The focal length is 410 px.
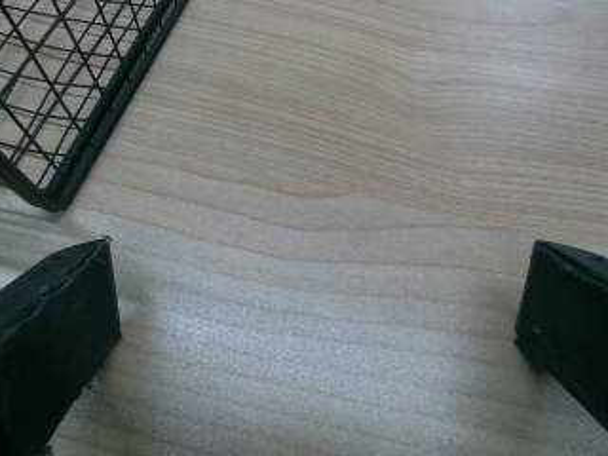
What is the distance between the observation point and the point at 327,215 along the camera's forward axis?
11.0cm

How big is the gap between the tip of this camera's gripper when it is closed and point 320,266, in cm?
1.0

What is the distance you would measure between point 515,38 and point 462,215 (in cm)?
7.6

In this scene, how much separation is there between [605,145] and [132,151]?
0.452 ft

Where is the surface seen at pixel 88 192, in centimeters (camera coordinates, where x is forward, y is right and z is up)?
(10.9, -5.9, 1.0)

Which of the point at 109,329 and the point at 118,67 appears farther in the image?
the point at 118,67

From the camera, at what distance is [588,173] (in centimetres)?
12.0

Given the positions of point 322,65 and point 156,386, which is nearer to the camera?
point 156,386

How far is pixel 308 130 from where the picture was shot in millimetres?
122

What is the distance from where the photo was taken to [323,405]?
0.09m

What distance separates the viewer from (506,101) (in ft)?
0.43

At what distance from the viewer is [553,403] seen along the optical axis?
0.09m

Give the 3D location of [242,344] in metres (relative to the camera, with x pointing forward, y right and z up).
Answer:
(0.093, -0.014, -0.027)

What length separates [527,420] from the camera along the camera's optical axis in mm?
90

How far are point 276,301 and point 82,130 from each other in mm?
73

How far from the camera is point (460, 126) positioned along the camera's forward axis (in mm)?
126

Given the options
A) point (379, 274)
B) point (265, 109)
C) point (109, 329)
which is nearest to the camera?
point (109, 329)

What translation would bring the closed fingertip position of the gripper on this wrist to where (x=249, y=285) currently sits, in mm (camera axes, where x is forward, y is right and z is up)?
(-13, -16, -8)

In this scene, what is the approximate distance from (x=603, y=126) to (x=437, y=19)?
2.50 inches

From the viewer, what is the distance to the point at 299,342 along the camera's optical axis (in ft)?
0.31

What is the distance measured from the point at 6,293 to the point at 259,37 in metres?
0.11

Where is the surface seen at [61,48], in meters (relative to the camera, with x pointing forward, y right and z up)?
(0.130, -0.080, 0.059)

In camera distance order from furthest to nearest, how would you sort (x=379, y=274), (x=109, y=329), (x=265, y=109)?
(x=265, y=109) → (x=379, y=274) → (x=109, y=329)

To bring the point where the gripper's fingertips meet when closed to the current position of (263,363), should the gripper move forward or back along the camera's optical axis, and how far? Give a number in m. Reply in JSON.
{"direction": "back", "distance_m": 0.021}

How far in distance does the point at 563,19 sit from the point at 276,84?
0.348ft

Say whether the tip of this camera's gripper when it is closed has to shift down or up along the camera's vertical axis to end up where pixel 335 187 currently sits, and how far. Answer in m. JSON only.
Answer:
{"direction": "up", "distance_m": 0.018}

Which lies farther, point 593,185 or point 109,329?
point 593,185
